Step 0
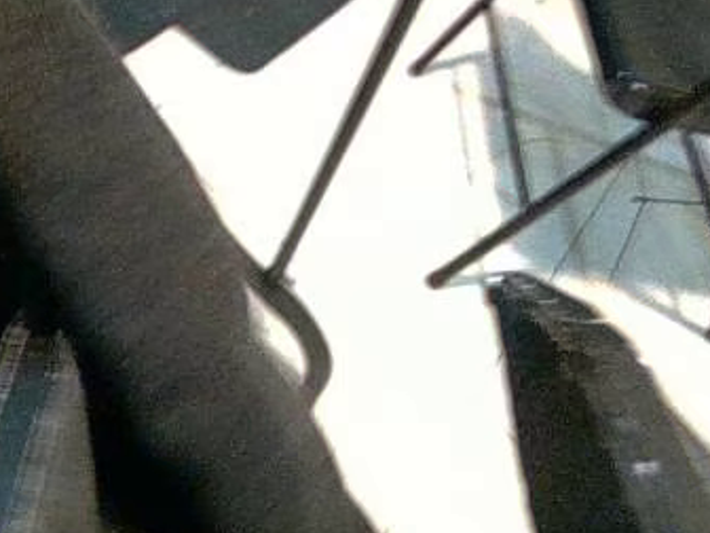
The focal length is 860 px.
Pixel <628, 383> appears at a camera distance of nine centimetres.
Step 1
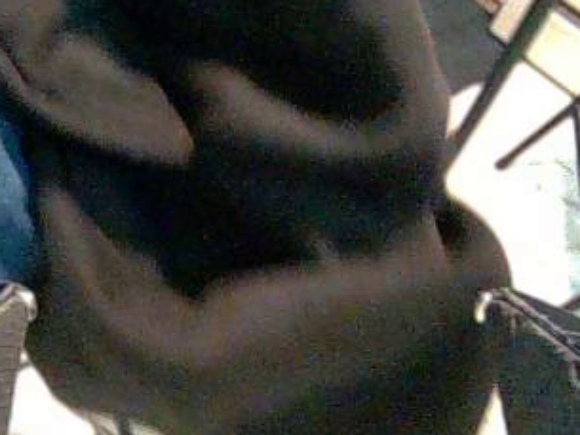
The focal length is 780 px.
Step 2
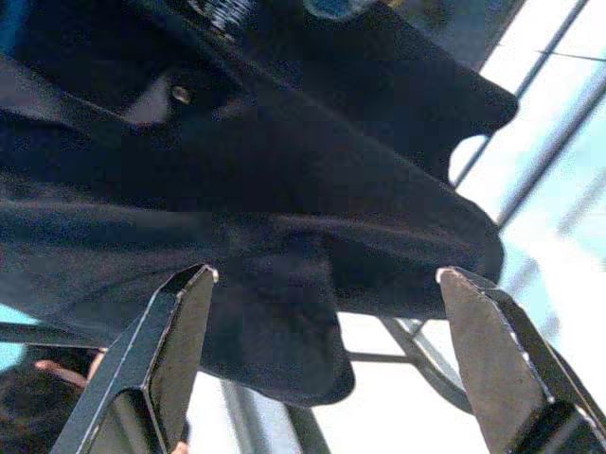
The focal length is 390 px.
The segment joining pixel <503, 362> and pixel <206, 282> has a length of seven centimetres.
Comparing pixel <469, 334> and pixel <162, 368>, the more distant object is pixel <469, 334>.
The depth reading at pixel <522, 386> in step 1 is eleven centimetres.
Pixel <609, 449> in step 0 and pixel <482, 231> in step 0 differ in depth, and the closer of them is pixel <609, 449> in step 0.
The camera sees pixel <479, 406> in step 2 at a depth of nine centimetres.
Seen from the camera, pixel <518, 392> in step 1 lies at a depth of eleven centimetres.
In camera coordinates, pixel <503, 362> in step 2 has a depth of eight centimetres.
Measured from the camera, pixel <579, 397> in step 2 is six centimetres away.
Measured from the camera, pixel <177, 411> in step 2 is eight centimetres away.
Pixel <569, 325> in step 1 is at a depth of ten centimetres.
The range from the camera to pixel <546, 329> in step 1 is ten centimetres.
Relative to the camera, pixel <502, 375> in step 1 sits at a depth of eleven centimetres.
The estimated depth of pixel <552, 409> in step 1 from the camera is ten centimetres.
